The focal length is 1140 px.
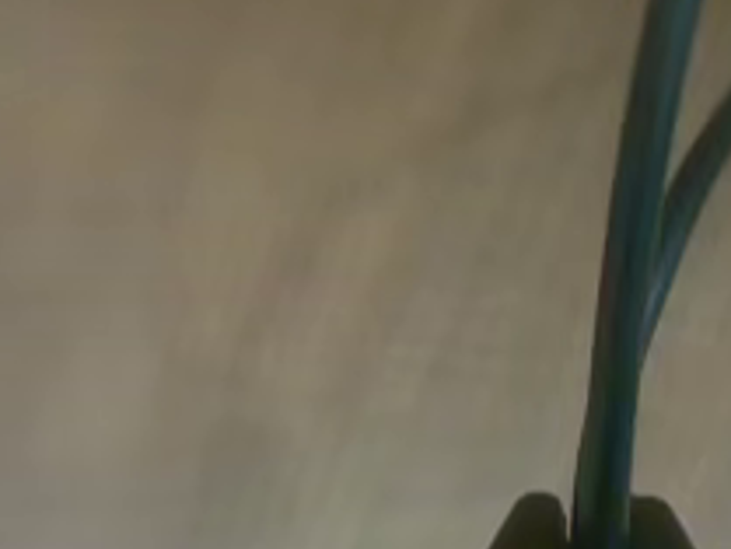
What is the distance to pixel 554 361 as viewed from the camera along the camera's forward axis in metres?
0.170

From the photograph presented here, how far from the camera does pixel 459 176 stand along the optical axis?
0.175 metres

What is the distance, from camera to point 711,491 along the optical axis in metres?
0.162

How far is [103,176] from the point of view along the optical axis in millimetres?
193

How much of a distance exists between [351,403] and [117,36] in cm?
7.2

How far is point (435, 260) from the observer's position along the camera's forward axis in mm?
176

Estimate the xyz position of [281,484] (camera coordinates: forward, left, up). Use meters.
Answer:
(0.181, 0.011, -0.031)

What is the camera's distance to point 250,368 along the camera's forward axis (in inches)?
7.24

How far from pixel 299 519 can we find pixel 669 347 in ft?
0.200

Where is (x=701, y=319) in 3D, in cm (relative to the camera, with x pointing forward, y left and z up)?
(16.2, -4.9, -0.7)

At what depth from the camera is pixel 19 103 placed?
0.651ft

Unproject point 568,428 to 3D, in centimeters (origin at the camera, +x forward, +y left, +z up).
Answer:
(16.9, -3.0, -2.3)

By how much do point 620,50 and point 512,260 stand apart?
0.036m

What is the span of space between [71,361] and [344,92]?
0.060 metres

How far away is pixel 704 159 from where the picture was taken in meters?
0.163

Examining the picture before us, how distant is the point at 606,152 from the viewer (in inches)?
6.62

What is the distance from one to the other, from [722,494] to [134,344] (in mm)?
93
